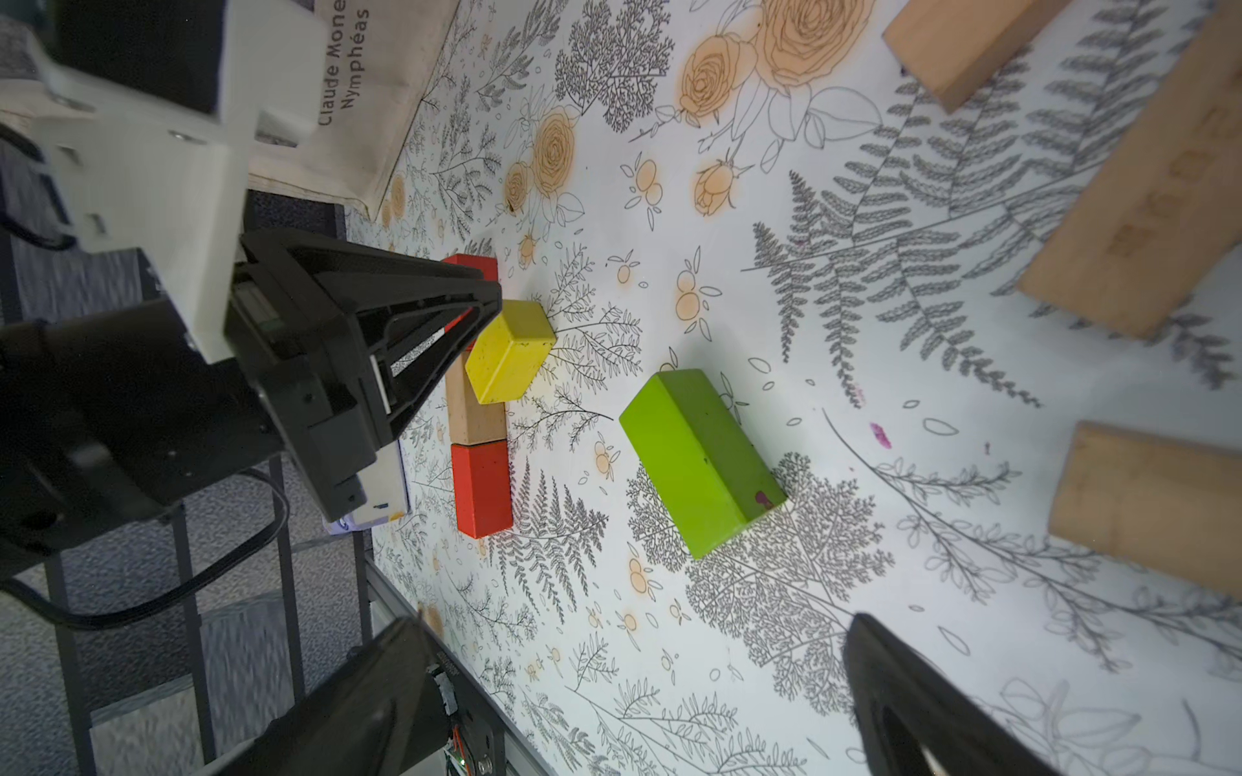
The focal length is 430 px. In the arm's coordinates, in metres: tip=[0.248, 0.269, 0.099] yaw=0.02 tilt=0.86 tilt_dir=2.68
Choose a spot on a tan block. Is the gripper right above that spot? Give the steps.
Tan block: pixel (473, 414)
Going straight down, the gripper lands at: (811, 523)
Gap right in the image ≈ -0.218 m
Gap up in the image ≈ 0.015 m
Image right, in the arm's axes = (cos(yaw), sin(yaw)) = (cos(0.02), sin(0.02)) = (1.000, 0.020)
Image up, in the arm's axes = (-sin(yaw), cos(yaw)) = (-0.020, 1.000)
Move = gap right × image right + gap up × image up = -0.218 × (1.000, 0.020) + 0.015 × (-0.020, 1.000) = (-0.218, 0.011) m
Goal = tip + move = (0.248, 0.269) + (-0.218, 0.011) = (0.030, 0.280) m
Distance to move = √((-0.218)² + 0.011²) = 0.218 m
Lined up (within 0.02 m)? 0.218 ≥ 0.02, so no
